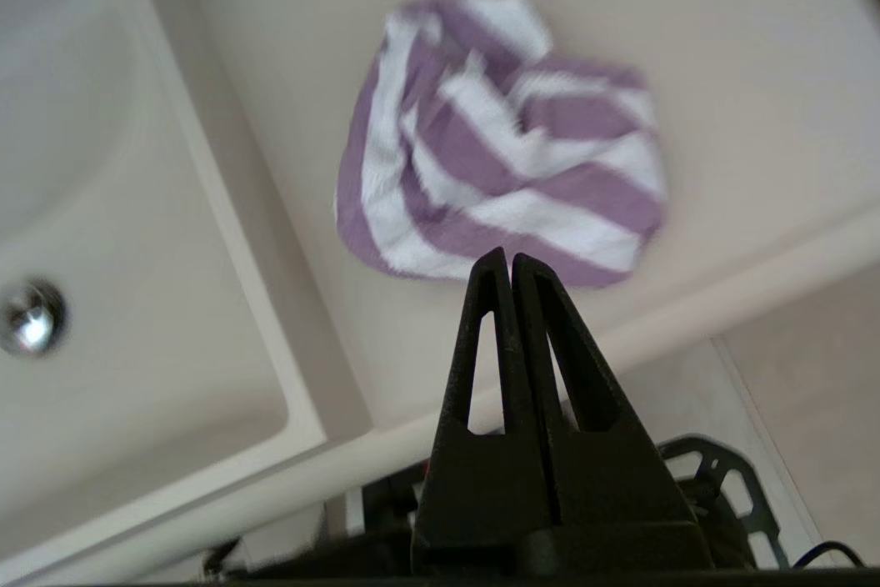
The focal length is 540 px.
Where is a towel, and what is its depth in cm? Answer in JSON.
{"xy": [501, 154], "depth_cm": 26.9}
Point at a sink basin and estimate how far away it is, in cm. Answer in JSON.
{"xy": [108, 193], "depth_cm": 44.5}
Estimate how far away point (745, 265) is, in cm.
31.0
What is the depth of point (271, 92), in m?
0.374
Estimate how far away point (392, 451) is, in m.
0.360
